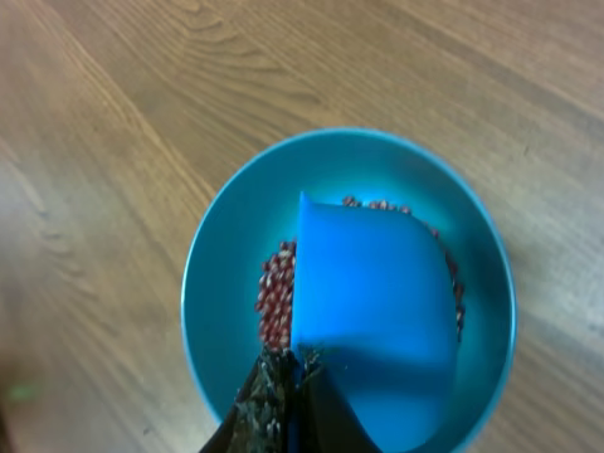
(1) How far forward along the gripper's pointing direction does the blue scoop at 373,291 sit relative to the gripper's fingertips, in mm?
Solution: ~22 mm
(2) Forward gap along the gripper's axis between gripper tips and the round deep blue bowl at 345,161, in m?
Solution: ~0.151 m
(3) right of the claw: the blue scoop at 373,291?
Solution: yes
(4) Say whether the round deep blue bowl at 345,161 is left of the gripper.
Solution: no
